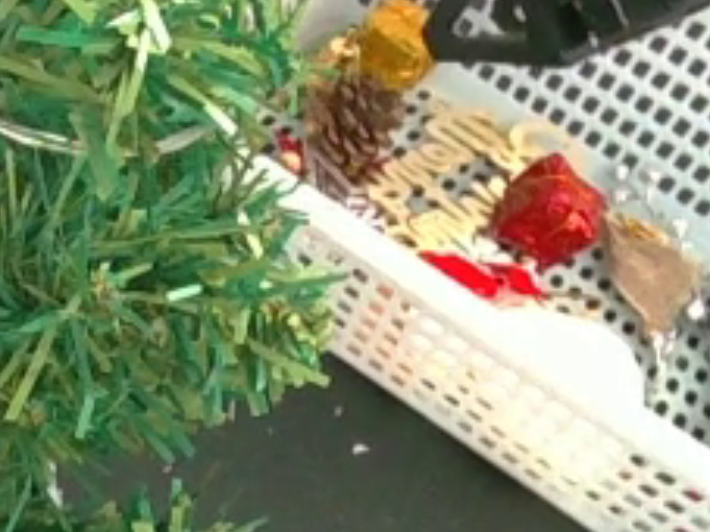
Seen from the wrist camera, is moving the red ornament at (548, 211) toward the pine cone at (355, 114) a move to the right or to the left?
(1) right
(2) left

(2) left

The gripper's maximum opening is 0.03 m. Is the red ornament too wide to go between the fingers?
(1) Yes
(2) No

(1) Yes

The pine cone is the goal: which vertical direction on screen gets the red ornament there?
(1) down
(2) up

(2) up

